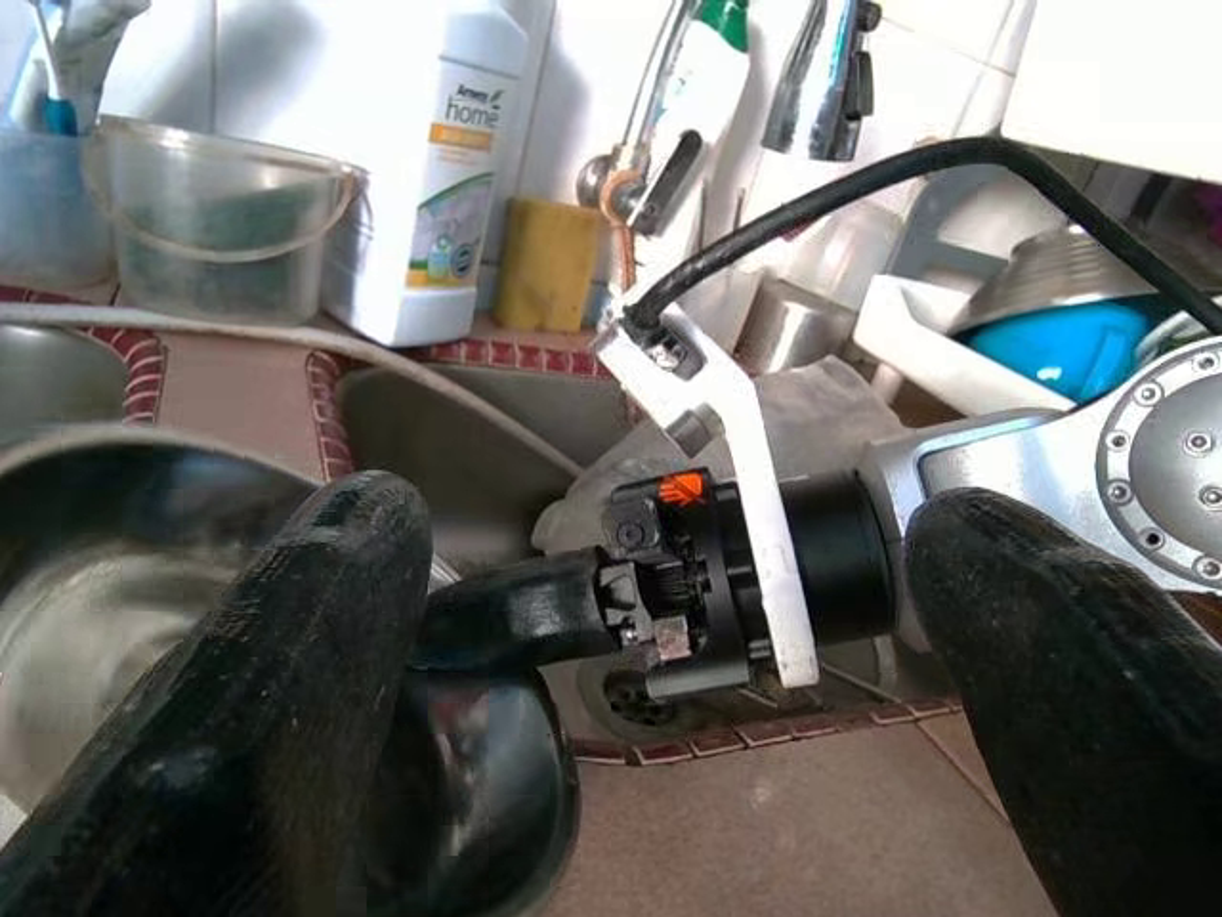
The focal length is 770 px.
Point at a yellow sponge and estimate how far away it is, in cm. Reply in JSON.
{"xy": [548, 256], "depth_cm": 54.7}
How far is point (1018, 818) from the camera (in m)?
0.077
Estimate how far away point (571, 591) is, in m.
0.196
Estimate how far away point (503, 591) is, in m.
0.203
